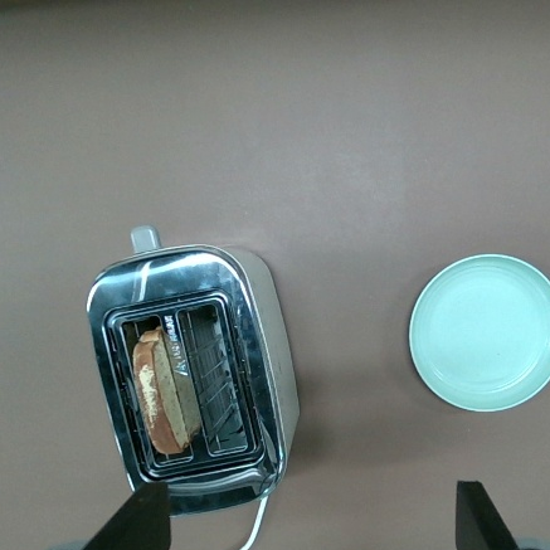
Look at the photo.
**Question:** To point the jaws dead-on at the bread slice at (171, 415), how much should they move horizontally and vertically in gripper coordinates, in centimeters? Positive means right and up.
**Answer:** (-13.7, -5.2)

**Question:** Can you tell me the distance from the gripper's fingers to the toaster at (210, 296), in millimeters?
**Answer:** 301

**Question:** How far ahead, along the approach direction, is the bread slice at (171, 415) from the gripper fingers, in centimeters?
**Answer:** 24.5

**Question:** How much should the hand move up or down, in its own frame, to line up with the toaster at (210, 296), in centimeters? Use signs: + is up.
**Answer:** 4.8

